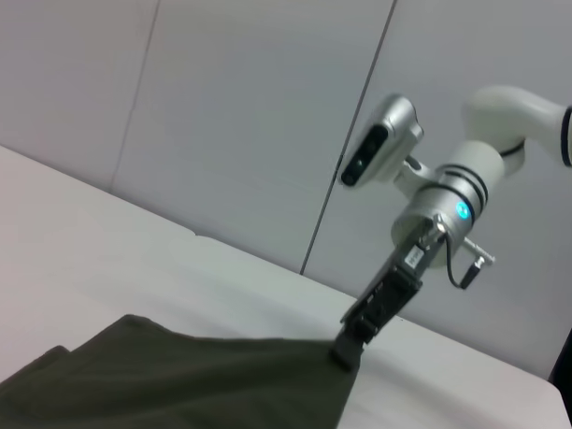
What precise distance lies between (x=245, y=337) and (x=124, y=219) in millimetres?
367

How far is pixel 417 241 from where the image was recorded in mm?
505

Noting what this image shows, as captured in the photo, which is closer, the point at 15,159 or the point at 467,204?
the point at 467,204

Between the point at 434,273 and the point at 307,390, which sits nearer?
the point at 307,390

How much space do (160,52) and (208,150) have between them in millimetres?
176

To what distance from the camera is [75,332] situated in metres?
0.510

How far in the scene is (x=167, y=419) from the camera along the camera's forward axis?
1.400 ft

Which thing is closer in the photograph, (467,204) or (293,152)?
(467,204)

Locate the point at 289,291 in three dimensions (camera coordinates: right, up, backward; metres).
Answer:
(0.005, -0.109, -0.806)

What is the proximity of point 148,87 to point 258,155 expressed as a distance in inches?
8.76

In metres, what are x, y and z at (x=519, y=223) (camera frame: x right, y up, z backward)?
(0.322, -0.013, -0.800)

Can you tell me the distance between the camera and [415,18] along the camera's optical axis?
31.71 inches

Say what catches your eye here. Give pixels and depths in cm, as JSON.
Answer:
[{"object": "pale grey panelled wall", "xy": [217, 102], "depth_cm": 90.9}]

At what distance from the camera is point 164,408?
0.437 meters

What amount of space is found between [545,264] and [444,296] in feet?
0.467

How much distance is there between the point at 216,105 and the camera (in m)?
0.910

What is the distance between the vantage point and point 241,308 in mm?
688

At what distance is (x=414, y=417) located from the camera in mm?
561
